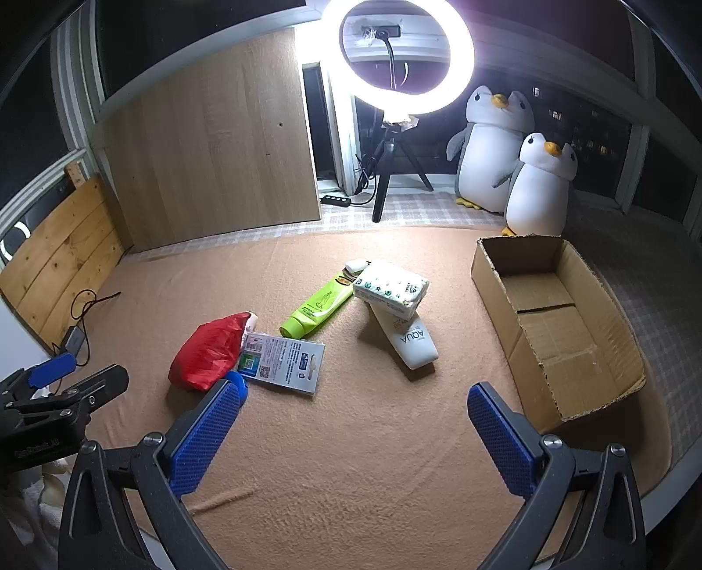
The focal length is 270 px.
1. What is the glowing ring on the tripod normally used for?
It gives even lighting for photos or videos.
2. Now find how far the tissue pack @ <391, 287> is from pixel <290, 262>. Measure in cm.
Around 21.1 cm.
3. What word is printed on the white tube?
AQUA
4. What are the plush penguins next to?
The windows
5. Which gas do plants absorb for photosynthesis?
Carbon dioxide
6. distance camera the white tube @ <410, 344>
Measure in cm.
Around 28.2 cm.
